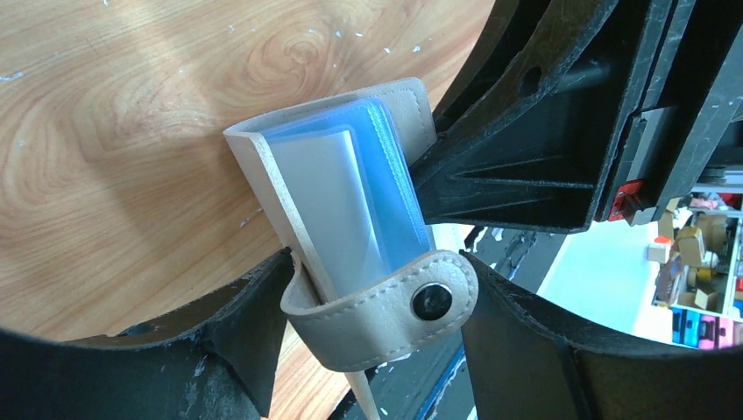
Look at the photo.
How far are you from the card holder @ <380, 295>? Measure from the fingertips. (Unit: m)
Approx. 0.058 m
